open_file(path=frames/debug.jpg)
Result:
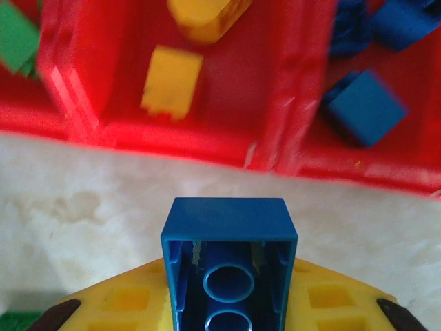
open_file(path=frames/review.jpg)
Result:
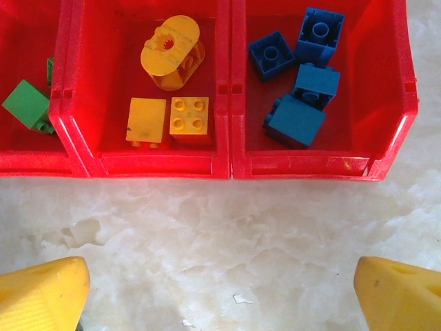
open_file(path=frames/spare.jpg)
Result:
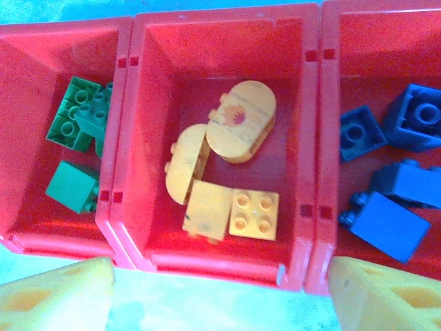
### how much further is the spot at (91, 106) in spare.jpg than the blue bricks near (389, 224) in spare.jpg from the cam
1.7 inches.

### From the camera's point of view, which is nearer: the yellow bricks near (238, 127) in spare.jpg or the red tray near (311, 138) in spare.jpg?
The red tray.

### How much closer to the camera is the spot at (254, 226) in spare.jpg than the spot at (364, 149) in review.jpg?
1.5 inches.

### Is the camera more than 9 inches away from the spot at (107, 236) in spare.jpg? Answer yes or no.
No.

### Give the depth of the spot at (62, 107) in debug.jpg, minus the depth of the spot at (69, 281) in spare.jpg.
3.3 inches.

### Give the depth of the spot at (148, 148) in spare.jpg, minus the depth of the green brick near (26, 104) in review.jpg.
-2.1 inches.

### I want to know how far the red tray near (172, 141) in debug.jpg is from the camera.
6.8 inches.

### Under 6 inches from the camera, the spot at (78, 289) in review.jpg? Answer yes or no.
Yes.

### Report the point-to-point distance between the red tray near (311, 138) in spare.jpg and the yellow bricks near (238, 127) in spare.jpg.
2.6 inches.

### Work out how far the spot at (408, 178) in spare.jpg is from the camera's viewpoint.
6.4 inches.

